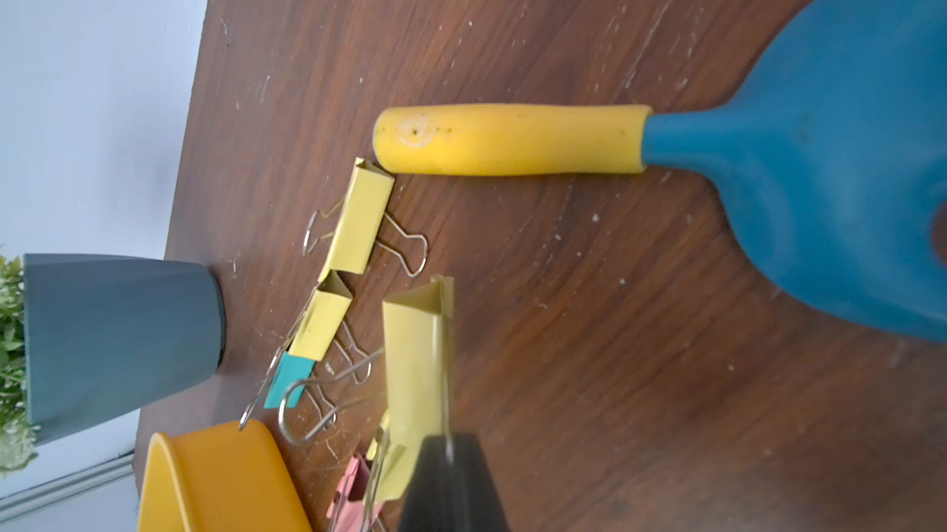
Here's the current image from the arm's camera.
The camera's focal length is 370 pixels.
Question: Actual length of the yellow handle, please.
Answer: close to 9.3 centimetres

Question: distance camera the yellow clip at (418,311)
Answer: It's roughly 11.1 centimetres from the lens.

